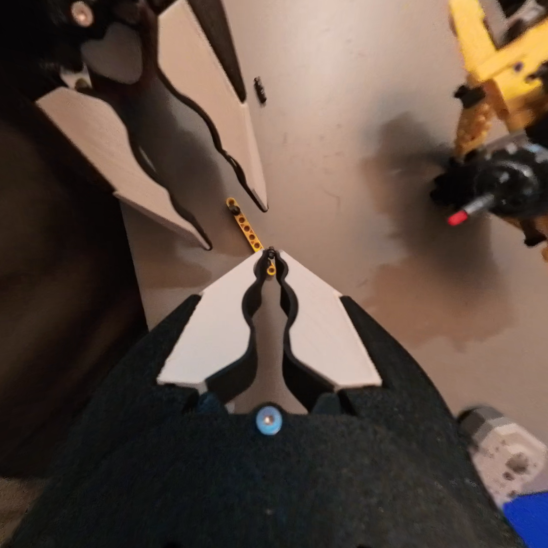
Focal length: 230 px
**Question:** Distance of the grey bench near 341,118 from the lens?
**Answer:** 18.7cm

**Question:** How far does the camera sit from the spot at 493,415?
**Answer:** 21.0cm

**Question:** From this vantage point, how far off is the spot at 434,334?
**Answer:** 21.7cm

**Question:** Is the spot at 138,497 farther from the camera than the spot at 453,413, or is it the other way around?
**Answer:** The spot at 453,413

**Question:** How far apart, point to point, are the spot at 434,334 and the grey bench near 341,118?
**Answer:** 20.9cm

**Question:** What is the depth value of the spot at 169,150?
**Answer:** 18.5cm

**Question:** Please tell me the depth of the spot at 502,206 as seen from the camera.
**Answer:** 12.4cm

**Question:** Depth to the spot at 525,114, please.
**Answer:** 12.3cm

